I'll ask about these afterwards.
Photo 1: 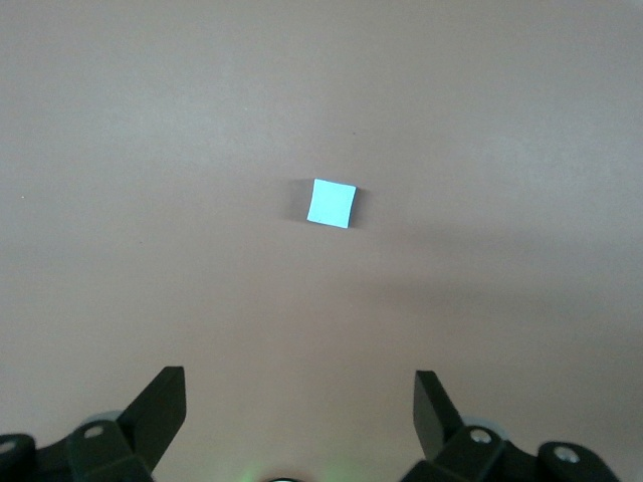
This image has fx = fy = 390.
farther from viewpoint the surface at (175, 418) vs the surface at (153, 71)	The surface at (153, 71)
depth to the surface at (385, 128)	588 mm
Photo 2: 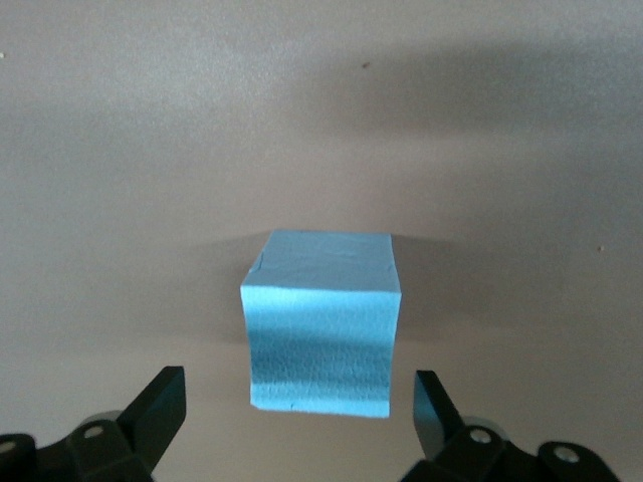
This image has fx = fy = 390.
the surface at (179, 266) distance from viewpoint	206 mm
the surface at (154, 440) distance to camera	123 mm
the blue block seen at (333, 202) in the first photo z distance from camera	548 mm
